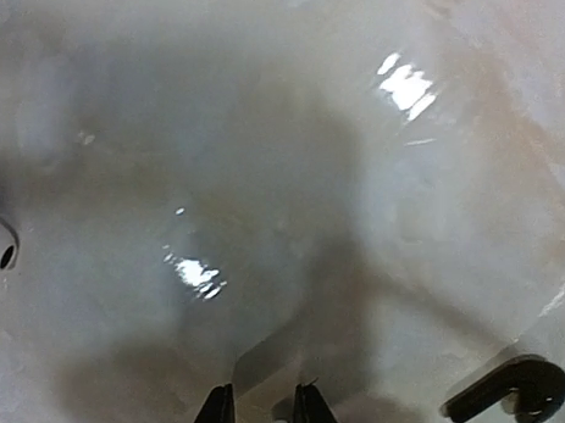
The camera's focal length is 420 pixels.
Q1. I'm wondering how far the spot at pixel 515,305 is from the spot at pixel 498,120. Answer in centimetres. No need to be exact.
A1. From the spot at pixel 498,120 to the spot at pixel 515,305 it is 4 cm.

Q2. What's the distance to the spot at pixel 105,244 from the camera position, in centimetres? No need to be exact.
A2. Measured from the camera, the spot at pixel 105,244 is 10 cm away.

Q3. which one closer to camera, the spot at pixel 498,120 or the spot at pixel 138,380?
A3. Of the spot at pixel 498,120 and the spot at pixel 138,380, the camera is closer to the spot at pixel 498,120.

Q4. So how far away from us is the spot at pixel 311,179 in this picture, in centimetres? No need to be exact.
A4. The spot at pixel 311,179 lies at roughly 9 cm from the camera.

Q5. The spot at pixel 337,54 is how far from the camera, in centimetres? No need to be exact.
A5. The range from the camera to the spot at pixel 337,54 is 8 cm.

